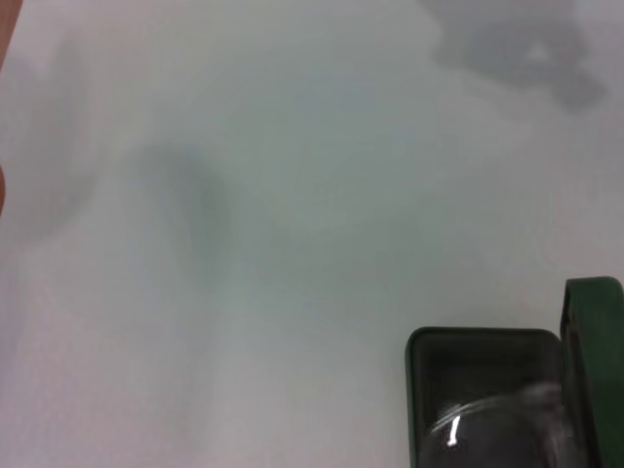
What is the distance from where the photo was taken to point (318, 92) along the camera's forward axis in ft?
0.992

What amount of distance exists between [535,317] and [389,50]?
0.513ft

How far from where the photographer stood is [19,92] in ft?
0.991

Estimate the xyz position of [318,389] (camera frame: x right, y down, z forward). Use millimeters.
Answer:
(0, 62, 239)

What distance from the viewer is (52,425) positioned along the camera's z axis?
0.234 m

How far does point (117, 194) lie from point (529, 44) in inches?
8.86

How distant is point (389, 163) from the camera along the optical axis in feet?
0.934

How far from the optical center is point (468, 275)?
26.0 cm

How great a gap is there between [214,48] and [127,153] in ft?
0.248

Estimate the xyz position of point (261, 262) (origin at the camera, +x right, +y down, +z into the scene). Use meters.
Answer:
(-0.025, 0.012, 0.263)

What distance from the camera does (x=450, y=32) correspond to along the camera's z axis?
12.56 inches

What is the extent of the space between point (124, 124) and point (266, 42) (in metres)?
0.086

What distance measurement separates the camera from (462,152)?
0.943ft

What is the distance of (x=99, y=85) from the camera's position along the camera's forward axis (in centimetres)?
30.4
